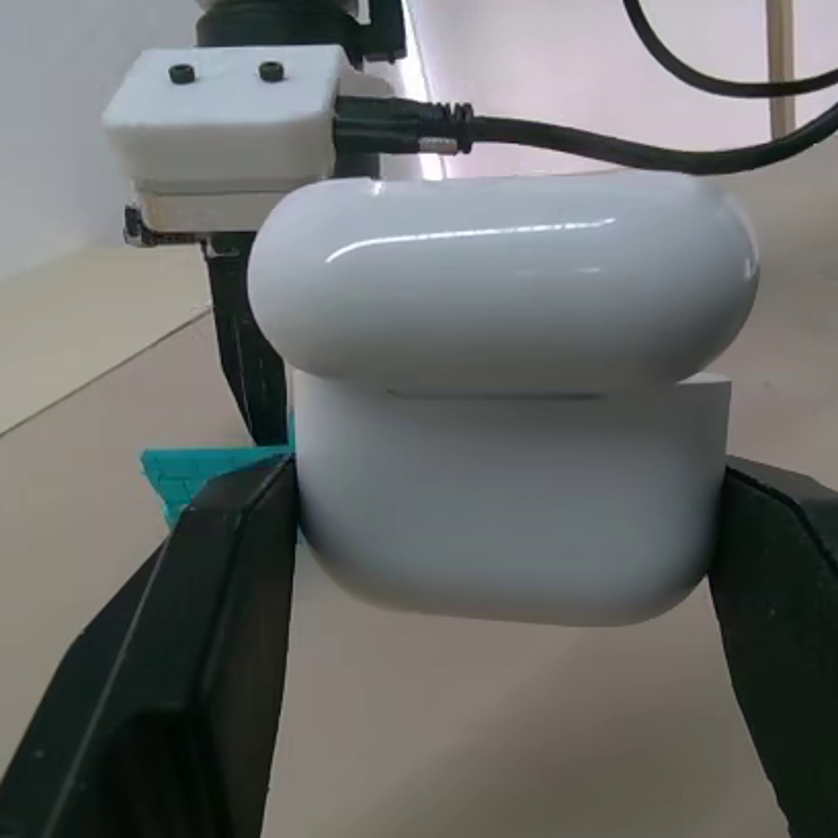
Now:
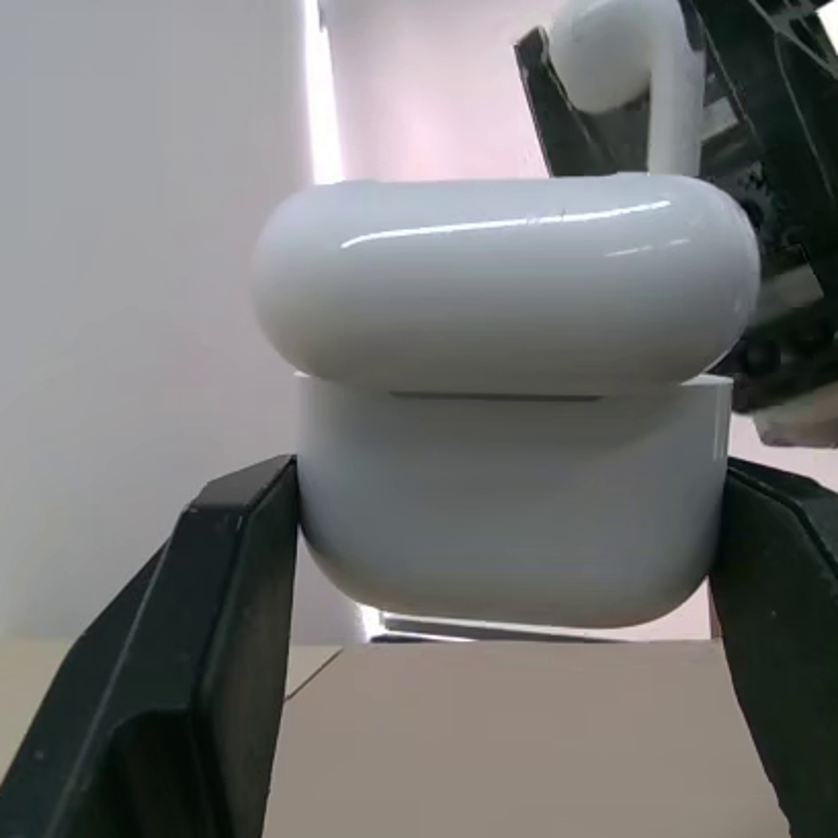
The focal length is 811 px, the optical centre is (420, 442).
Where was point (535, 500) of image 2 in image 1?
moved
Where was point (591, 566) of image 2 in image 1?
moved
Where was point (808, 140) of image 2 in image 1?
moved
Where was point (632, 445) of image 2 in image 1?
moved
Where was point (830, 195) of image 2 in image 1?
moved
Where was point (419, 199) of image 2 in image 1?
moved
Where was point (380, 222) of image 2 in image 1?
moved
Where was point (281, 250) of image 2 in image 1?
moved
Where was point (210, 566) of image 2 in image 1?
on the gripper
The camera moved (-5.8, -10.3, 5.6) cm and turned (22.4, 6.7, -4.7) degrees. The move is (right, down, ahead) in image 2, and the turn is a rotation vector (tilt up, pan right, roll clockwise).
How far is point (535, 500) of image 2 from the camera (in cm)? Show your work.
Match in image 1: it moved, so can't triangulate
Estimated depth ≈ 8.9 cm
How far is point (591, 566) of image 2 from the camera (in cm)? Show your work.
Match in image 1: it moved, so can't triangulate
Estimated depth ≈ 8.7 cm
